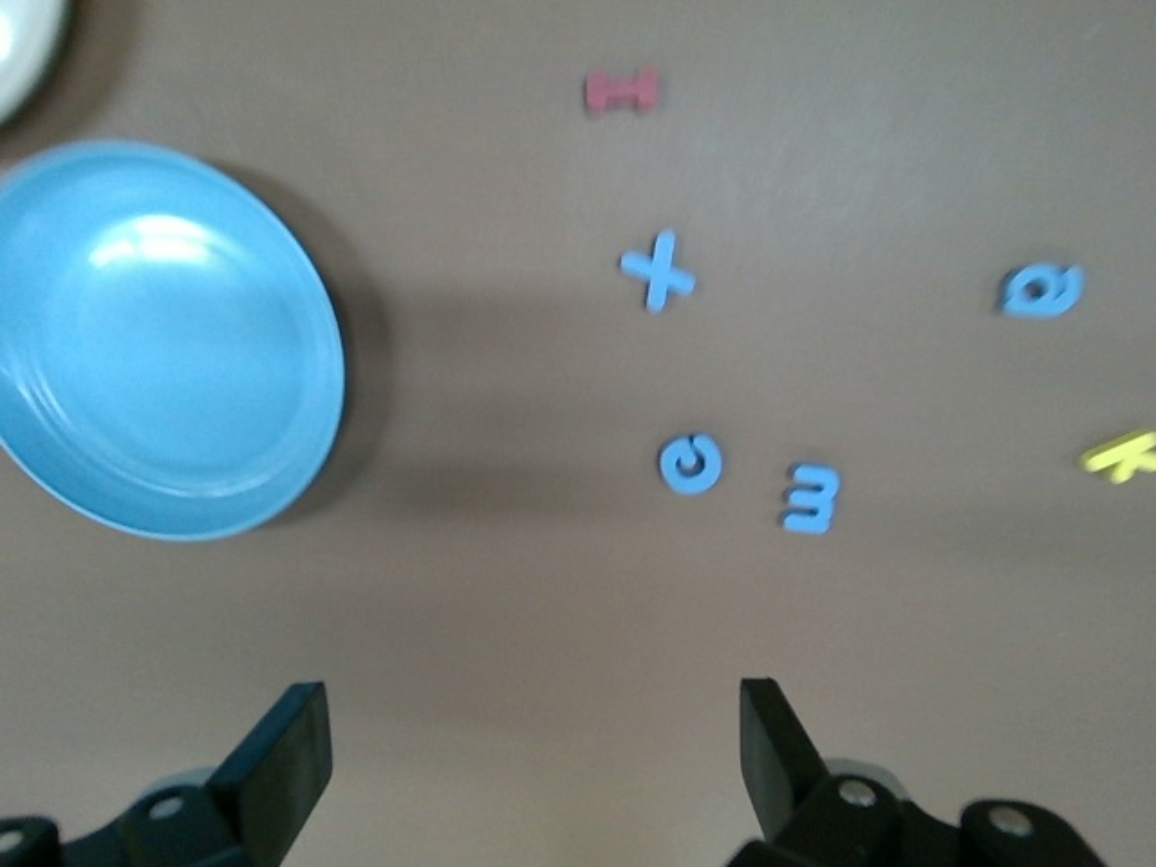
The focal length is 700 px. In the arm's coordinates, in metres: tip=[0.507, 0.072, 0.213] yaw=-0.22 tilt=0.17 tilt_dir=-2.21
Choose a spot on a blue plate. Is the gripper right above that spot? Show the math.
Blue plate: pixel (174, 369)
Where the gripper would land: (585, 440)
Error right in the picture ≈ -0.216 m
Error up in the picture ≈ 0.040 m
Picture right, in the arm's axes = (cos(yaw), sin(yaw)) = (cos(-0.22), sin(-0.22)) = (0.976, -0.218)
Picture up, in the arm's axes = (-sin(yaw), cos(yaw)) = (0.218, 0.976)
Move = error right × picture right + error up × picture up = -0.216 × (0.976, -0.218) + 0.040 × (0.218, 0.976) = (-0.202, 0.086) m
Target = tip + move = (0.507, 0.072) + (-0.202, 0.086) = (0.305, 0.158) m
Length of the move = √((-0.202)² + 0.086²) = 0.220 m
Lined up (within 0.02 m)? 0.220 ≥ 0.02, so no
